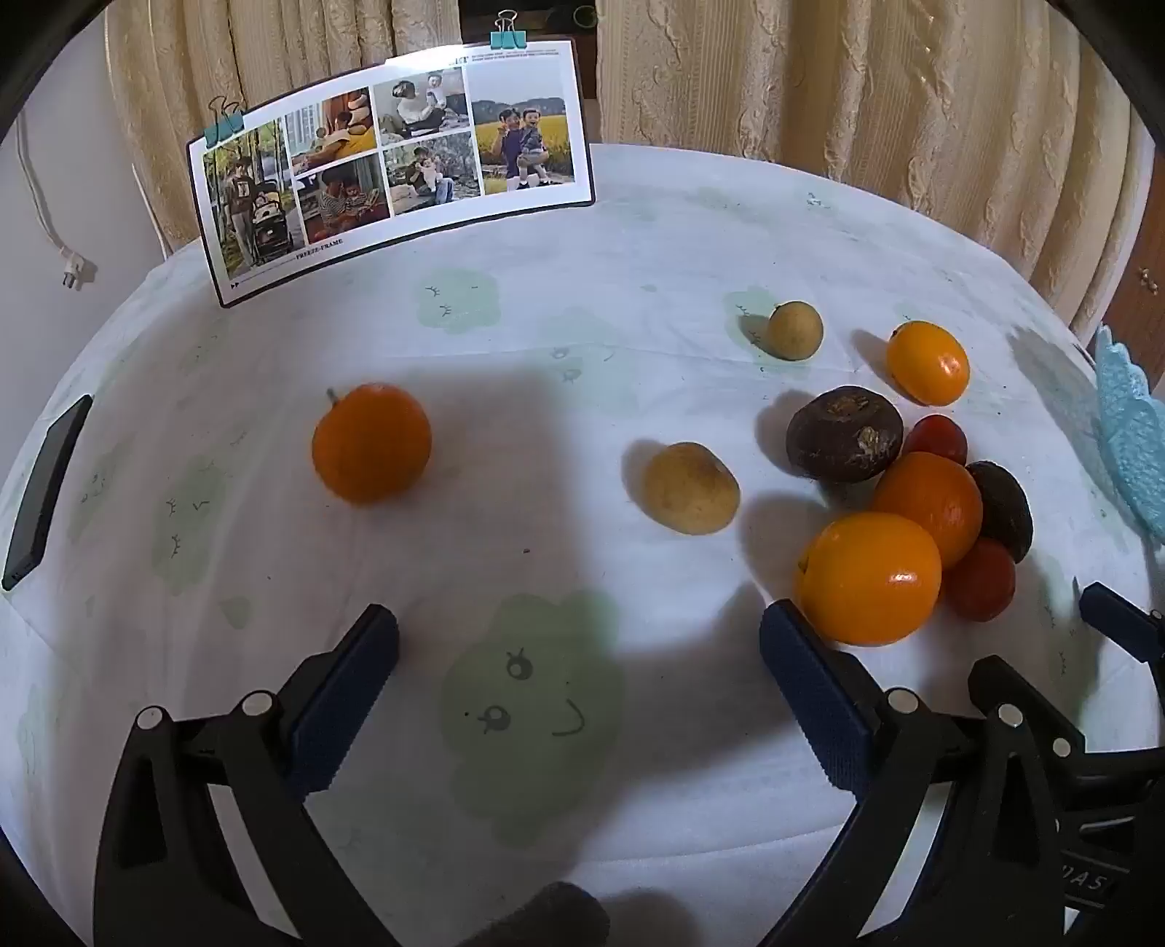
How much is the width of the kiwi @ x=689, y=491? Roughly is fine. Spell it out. one inch
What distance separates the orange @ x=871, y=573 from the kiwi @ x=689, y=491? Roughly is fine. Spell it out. two inches
